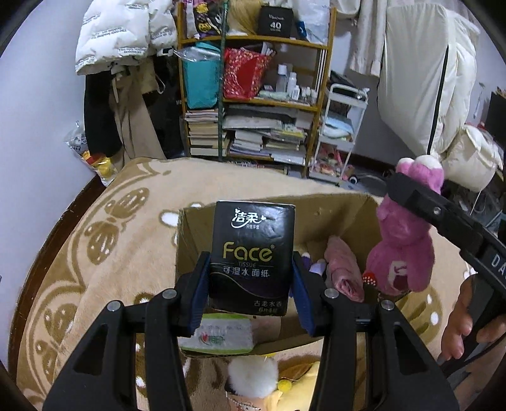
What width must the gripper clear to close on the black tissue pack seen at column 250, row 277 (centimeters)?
around 4.4cm
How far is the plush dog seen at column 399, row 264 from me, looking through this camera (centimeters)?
around 10.5cm
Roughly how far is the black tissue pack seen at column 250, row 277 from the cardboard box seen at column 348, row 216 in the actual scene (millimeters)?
around 214mm
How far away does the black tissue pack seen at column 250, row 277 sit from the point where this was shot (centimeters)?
around 10.0cm
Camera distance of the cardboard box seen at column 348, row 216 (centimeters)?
around 25.8cm
